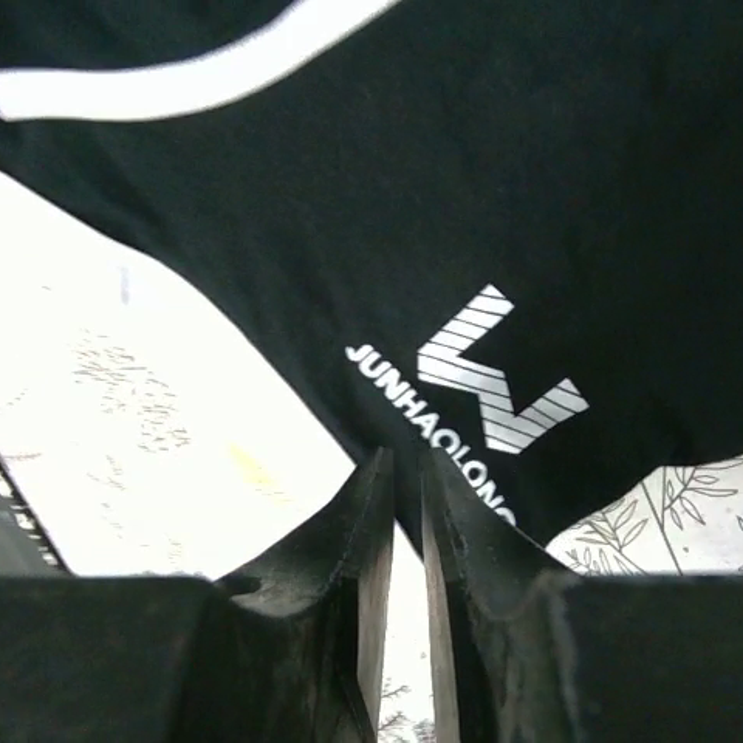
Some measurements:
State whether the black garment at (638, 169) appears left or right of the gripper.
Right.
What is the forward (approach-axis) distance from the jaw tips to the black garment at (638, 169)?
2.9 centimeters.
